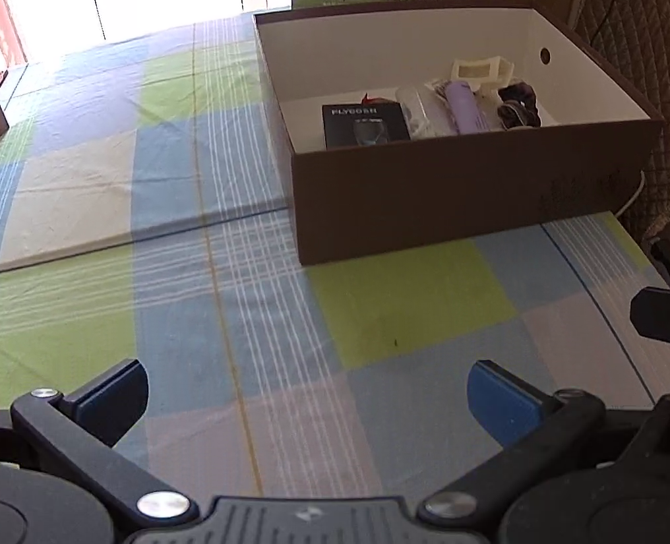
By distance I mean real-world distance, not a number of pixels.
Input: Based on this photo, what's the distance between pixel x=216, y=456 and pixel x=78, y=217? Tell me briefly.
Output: Roughly 28 centimetres in a straight line.
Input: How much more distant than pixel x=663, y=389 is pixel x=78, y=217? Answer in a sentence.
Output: I'd say 11 centimetres.
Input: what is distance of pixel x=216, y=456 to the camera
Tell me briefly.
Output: 31 centimetres or so.
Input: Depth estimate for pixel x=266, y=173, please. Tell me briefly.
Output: Roughly 48 centimetres from the viewpoint.
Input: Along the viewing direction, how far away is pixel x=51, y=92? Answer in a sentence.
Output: The camera is 59 centimetres from pixel x=51, y=92.
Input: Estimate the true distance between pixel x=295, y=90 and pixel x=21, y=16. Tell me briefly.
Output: 131 centimetres or so.
